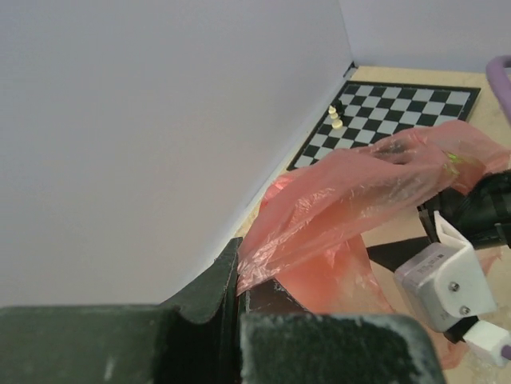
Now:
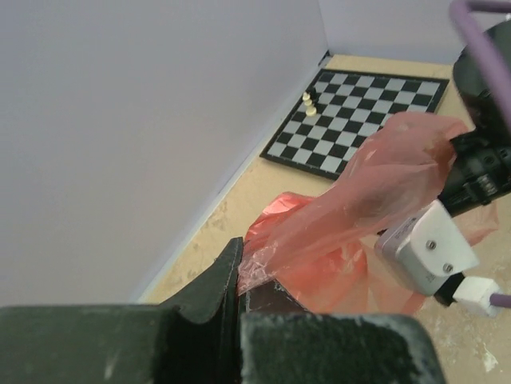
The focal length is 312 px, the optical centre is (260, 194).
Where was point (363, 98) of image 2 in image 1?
[390, 109]
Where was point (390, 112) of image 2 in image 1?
[418, 123]
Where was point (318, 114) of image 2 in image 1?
[344, 127]
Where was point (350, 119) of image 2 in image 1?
[377, 131]
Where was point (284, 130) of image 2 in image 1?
[311, 143]
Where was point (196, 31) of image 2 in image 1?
[224, 52]
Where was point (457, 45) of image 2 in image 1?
[486, 51]
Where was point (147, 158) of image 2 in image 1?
[179, 174]
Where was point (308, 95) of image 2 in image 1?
[334, 108]
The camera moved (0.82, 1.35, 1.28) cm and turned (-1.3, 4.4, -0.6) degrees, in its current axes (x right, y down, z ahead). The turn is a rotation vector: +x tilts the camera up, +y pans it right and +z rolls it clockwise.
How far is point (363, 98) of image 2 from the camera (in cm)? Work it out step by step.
In image 1: (390, 109)
Lens distortion: small
With the camera's turn undone = (390, 109) rotated by (1.3, -4.4, 0.6) degrees = (364, 105)
Disparity in y = 105 - 98 = 7 px, too small to triangulate
Depth by eye: about 72.6 cm
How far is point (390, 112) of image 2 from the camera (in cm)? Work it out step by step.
In image 1: (418, 123)
Lens distortion: small
With the camera's turn undone = (418, 123) rotated by (1.3, -4.4, 0.6) degrees = (390, 120)
Disparity in y = 120 - 112 = 8 px, too small to triangulate
Depth by eye: about 67.3 cm
